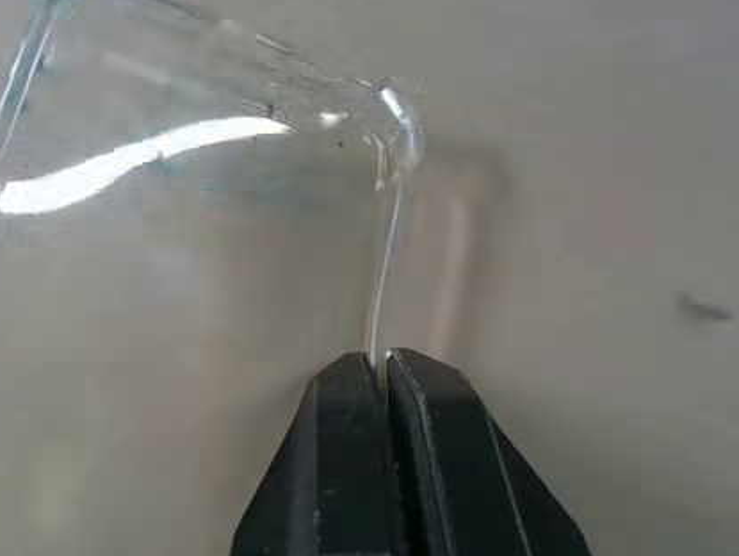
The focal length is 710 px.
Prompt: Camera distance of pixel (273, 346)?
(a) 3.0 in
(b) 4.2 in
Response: b

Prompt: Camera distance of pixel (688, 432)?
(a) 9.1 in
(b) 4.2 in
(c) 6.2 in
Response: b

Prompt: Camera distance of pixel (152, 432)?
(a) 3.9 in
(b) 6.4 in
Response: a

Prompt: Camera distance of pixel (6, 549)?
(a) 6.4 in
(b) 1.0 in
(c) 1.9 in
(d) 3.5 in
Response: d

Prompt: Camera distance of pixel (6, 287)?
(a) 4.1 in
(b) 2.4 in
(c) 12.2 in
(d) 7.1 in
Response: a

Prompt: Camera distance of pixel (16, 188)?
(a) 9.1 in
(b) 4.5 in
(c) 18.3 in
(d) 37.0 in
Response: b

